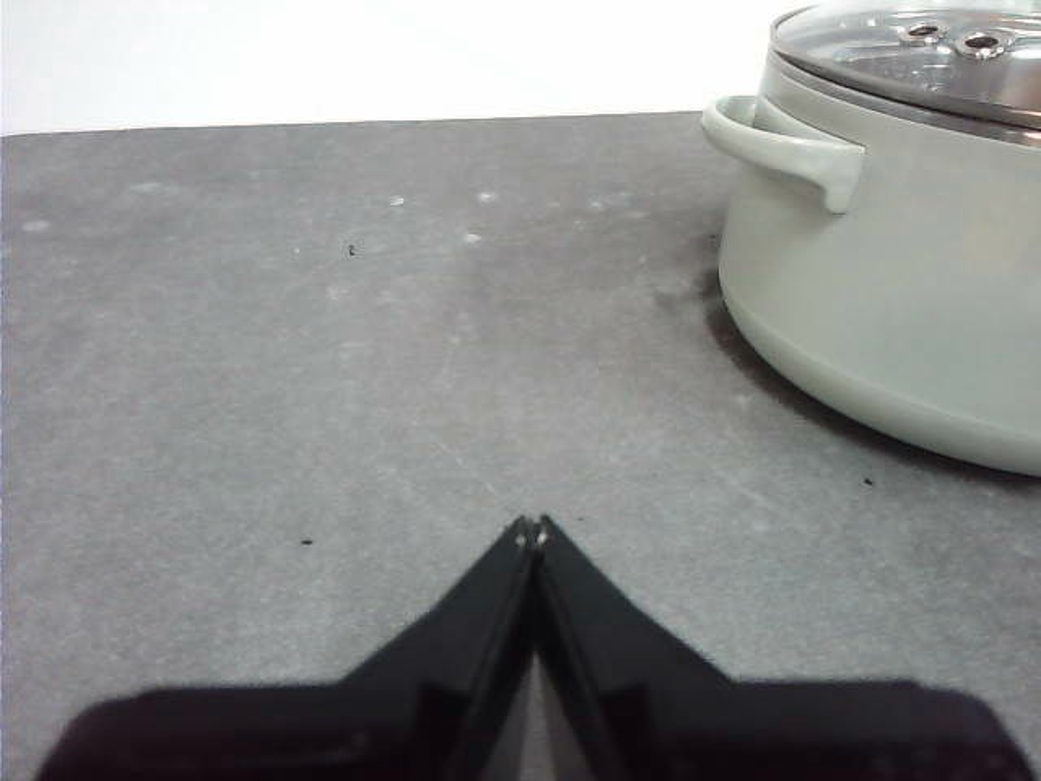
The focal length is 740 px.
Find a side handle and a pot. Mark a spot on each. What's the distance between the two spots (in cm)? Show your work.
Side handle: pixel (810, 155), depth ≈ 26.5 cm
Pot: pixel (880, 251), depth ≈ 27.1 cm
Offset in the image plane ≈ 4.3 cm
Depth offset = 27.1 - 26.5 = 0.6 cm
Distance = √(offset in the image plane² + depth offset²) = √(4.3² + 0.6²) = 4.3 cm
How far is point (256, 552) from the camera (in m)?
0.271
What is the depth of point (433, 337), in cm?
39.4
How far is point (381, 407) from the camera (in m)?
0.343
